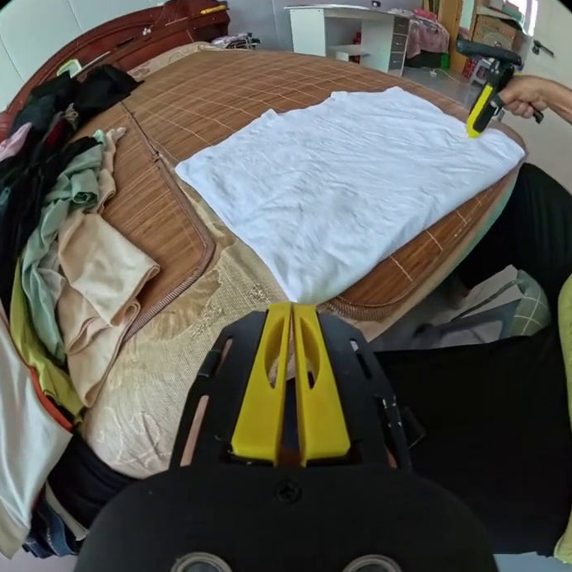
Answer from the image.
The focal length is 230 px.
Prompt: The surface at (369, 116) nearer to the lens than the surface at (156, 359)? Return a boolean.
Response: false

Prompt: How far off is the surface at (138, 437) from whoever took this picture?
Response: Its depth is about 19.5 cm.

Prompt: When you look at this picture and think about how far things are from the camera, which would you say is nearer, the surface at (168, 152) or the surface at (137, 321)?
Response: The surface at (137, 321).

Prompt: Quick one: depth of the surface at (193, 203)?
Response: Its depth is about 37.6 cm.

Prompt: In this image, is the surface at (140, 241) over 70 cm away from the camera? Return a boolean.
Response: false

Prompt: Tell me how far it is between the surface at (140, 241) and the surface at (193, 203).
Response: 11.4 cm or so.

